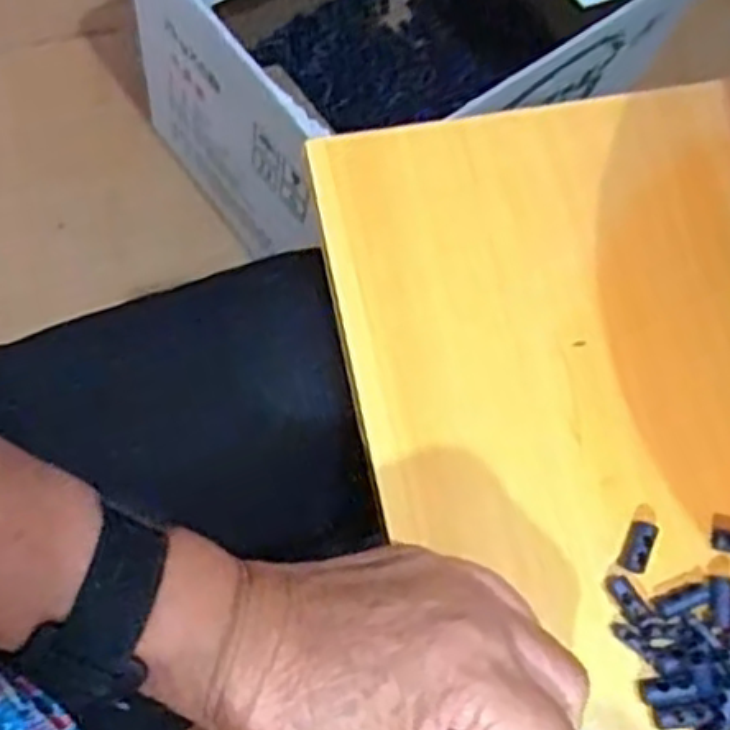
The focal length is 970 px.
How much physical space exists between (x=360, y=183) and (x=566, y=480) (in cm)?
14.2

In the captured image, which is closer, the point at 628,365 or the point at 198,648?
the point at 198,648

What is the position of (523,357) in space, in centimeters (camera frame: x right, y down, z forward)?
(6.0, -0.3, 38.5)

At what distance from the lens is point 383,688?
0.28 meters

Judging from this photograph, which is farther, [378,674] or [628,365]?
[628,365]

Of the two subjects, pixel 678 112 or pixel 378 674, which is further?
pixel 678 112

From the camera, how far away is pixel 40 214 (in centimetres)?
93.3

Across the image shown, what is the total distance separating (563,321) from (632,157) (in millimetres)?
80

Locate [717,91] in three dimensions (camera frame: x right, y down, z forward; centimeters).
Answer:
(14.5, -11.4, 42.5)

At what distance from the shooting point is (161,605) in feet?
0.93

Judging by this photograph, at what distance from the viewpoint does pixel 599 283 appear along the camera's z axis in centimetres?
39.9

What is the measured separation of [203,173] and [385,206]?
572 mm

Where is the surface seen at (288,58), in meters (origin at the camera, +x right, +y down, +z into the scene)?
(-0.081, -0.312, 0.995)

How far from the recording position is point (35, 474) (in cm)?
28.7

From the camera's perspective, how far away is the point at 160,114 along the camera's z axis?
3.032ft

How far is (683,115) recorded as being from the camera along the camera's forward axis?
421mm

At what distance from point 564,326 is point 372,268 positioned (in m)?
0.08

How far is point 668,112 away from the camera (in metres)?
0.42

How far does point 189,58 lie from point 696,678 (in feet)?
1.94

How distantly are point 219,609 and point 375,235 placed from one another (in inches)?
6.62

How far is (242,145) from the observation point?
764 mm
